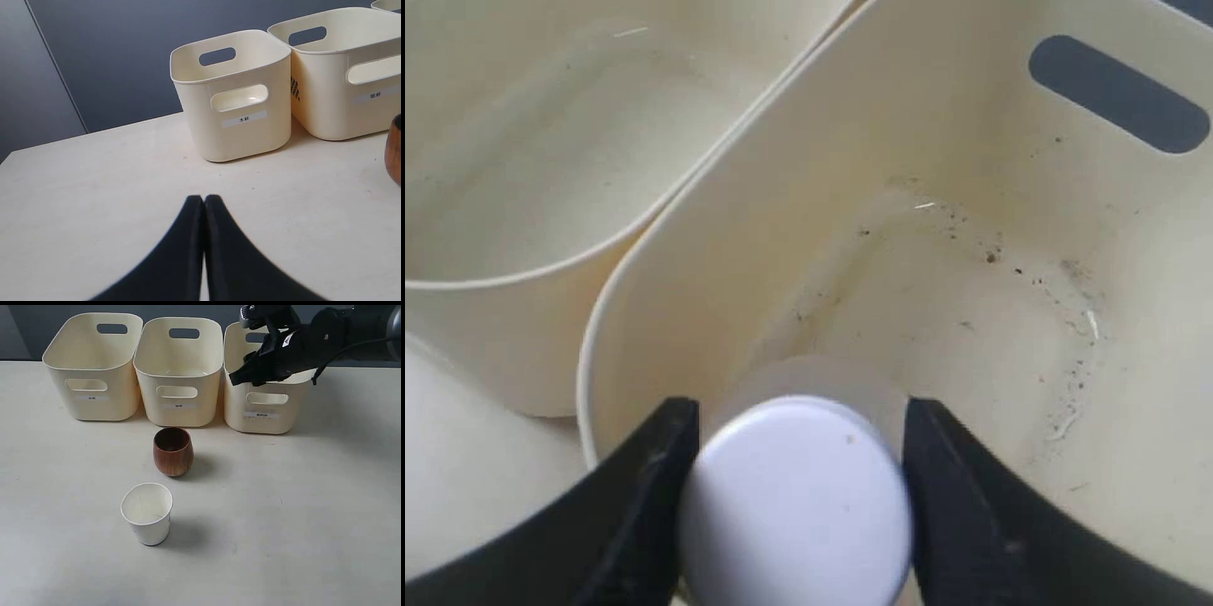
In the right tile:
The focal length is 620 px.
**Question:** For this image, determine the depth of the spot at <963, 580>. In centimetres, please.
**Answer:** 6.4 centimetres

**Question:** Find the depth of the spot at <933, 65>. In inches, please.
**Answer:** 10.2 inches

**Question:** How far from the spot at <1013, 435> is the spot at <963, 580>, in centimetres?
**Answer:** 23.0 centimetres

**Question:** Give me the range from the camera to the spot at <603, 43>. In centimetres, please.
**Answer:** 35.4 centimetres

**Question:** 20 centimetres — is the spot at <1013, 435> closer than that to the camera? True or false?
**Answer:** False

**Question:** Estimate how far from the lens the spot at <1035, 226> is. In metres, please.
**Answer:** 0.313 metres

